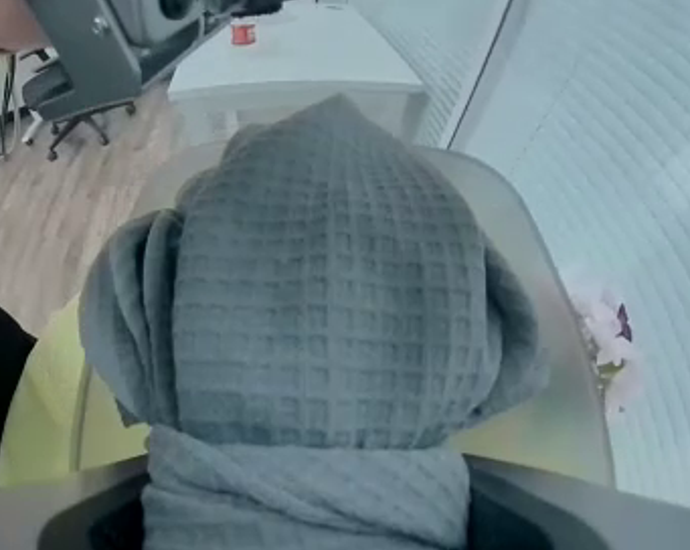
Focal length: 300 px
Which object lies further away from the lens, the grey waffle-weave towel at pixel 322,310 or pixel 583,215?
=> pixel 583,215
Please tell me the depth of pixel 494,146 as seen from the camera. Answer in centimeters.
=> 54.5
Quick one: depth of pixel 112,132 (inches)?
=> 62.6
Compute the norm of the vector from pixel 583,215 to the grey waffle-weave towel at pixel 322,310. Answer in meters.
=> 0.474
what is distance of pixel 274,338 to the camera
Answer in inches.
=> 2.6
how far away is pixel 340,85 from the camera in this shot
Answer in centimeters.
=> 65.8
